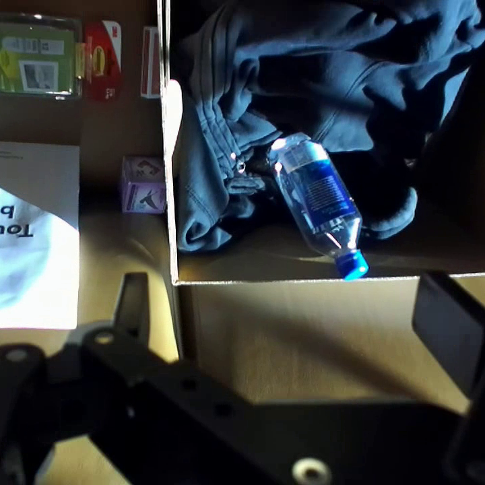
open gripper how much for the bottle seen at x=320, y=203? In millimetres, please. About 66 millimetres
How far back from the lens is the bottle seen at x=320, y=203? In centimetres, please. About 55.1 centimetres
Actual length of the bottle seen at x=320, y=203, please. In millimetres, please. About 184 millimetres
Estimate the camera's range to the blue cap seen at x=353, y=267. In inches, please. About 21.3 inches
